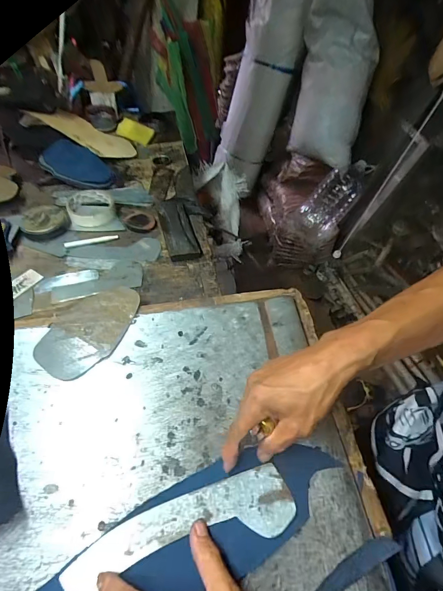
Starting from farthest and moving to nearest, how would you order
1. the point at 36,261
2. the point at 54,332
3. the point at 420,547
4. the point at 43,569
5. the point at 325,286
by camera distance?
the point at 325,286
the point at 36,261
the point at 54,332
the point at 420,547
the point at 43,569

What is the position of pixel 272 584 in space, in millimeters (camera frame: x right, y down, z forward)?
(45, 255, 294)

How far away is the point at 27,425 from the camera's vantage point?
14.45 inches

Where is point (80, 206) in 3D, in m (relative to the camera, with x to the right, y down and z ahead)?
(-0.270, -0.170, 0.638)

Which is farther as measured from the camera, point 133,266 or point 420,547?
point 133,266

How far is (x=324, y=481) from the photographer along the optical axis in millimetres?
341

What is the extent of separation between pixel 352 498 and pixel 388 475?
138mm

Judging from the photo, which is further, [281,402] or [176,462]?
[176,462]

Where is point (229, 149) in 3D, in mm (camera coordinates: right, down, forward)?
(45, -858, 1958)

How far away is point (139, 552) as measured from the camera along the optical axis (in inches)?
11.88

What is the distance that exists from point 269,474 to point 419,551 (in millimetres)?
182

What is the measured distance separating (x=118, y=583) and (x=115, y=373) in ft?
0.658

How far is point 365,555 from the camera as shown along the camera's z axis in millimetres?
304

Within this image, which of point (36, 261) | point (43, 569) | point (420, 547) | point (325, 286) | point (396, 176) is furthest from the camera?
point (325, 286)

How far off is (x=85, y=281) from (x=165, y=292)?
12.9 centimetres

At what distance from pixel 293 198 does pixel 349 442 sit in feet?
5.286

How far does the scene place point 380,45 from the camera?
4.889ft

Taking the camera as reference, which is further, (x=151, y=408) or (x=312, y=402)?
(x=151, y=408)

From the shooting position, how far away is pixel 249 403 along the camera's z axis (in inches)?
12.25

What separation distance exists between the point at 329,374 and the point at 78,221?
50.7 cm

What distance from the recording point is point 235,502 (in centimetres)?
32.7

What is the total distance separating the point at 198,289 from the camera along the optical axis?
1.733 ft

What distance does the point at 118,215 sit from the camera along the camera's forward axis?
62.6 cm
